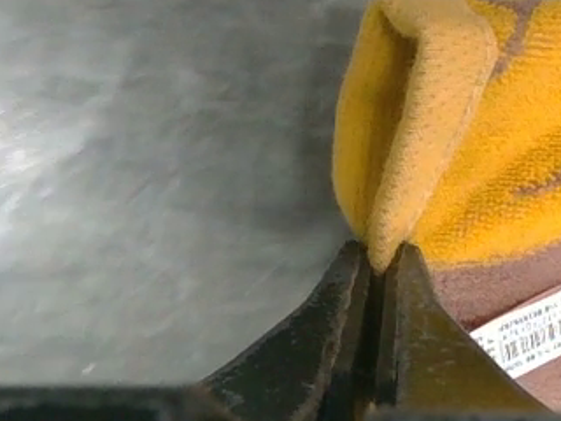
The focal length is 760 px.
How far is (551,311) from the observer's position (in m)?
0.193

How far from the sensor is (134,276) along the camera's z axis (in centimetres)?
17.6

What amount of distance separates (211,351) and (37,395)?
0.155 metres

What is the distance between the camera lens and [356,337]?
3.86 inches

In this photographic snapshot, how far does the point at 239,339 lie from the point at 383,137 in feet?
0.244

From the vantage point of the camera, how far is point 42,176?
0.530 feet

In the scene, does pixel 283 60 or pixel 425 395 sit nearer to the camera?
pixel 425 395

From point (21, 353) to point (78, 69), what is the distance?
0.220 ft

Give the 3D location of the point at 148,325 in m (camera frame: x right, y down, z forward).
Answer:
(-0.029, 0.026, 0.183)

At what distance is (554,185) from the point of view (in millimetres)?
175

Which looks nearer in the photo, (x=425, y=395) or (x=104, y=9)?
(x=425, y=395)

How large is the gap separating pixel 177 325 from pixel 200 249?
2.1cm

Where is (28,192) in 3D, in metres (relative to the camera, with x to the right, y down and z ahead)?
(-0.049, -0.004, 0.163)

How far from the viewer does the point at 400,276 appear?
11.7cm

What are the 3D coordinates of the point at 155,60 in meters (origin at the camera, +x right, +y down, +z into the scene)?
(-0.024, -0.030, 0.154)

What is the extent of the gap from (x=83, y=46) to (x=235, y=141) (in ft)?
0.116

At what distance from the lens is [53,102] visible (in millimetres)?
155

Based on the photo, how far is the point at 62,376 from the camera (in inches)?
7.31

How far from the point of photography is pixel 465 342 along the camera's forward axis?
0.091m

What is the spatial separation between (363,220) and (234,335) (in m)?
0.061
